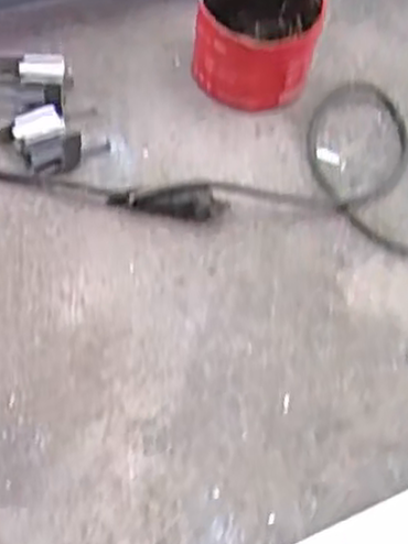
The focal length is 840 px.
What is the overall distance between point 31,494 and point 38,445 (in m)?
0.034

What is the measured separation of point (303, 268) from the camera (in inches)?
27.00

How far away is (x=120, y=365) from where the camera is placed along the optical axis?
2.027 feet

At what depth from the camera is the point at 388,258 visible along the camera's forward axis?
70.4cm

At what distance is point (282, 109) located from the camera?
0.763 m

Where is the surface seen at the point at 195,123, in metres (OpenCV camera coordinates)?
(-0.008, -0.133, 0.753)

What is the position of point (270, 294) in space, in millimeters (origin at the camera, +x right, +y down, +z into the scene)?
(52, 17, 672)

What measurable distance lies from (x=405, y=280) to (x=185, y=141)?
22.1 cm

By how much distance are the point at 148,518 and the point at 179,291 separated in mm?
173

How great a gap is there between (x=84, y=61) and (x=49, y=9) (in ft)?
0.210

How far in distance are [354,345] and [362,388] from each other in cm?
3.5

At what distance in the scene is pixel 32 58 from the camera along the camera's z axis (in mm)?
745

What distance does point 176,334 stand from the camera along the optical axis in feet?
2.094

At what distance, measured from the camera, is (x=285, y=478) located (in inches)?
23.51

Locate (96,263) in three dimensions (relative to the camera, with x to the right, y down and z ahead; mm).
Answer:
(-85, -7, 657)

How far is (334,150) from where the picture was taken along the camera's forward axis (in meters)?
0.741

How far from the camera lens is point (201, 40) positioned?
72.5 cm

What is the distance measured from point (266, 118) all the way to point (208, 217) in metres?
0.128
